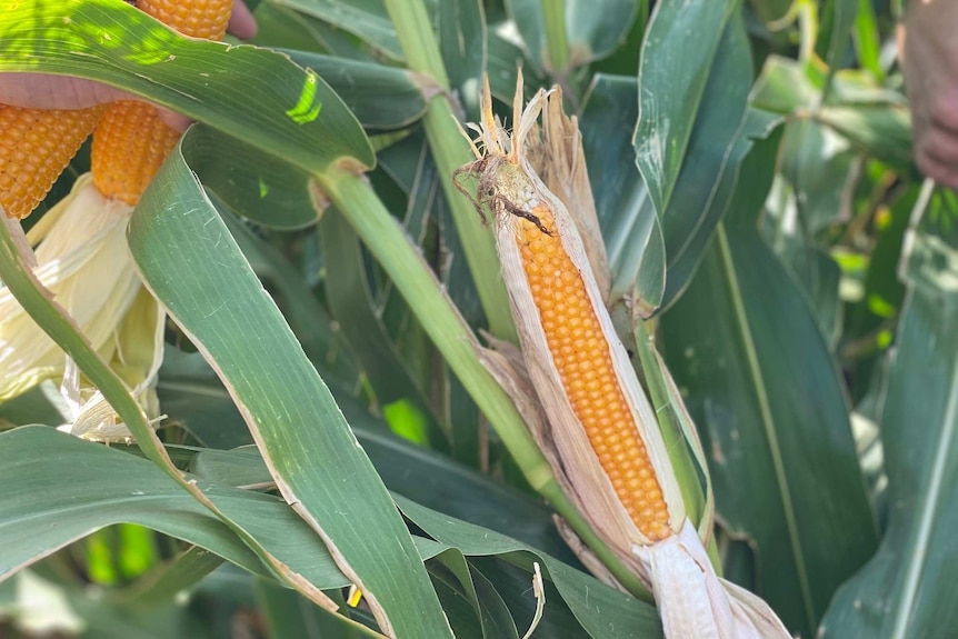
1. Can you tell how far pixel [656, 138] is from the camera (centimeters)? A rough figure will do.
60 cm.
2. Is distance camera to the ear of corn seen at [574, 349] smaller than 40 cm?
No.
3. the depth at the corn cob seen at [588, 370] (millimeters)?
553 mm.
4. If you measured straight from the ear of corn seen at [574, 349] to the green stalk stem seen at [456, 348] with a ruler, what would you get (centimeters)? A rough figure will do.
7 cm.
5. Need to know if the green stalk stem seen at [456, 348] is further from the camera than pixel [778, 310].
No.
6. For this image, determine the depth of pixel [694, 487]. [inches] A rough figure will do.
23 in.
